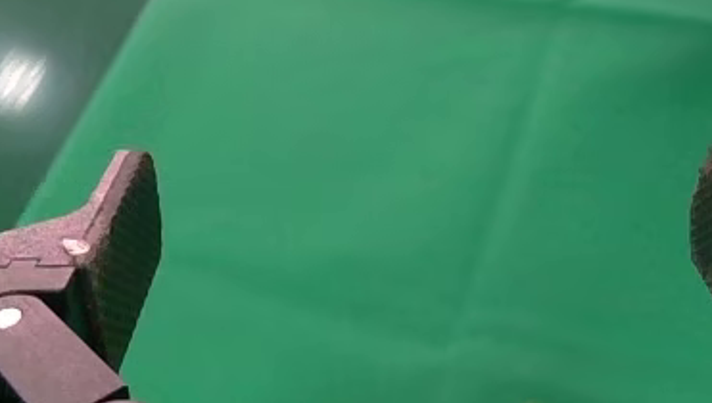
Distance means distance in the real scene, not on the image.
* **the spot at (244, 196) distance from the spot at (576, 169):** 219 mm
* **the spot at (206, 304) distance from the spot at (521, 304):** 195 mm
* **distance from camera to the spot at (206, 304):** 534 mm
* **est. distance the spot at (221, 206) to the spot at (647, 327):** 278 mm
* **camera depth of the spot at (244, 196):** 563 mm
* **camera depth of the spot at (576, 169):** 536 mm
* **camera-to-spot at (521, 304) distance:** 506 mm
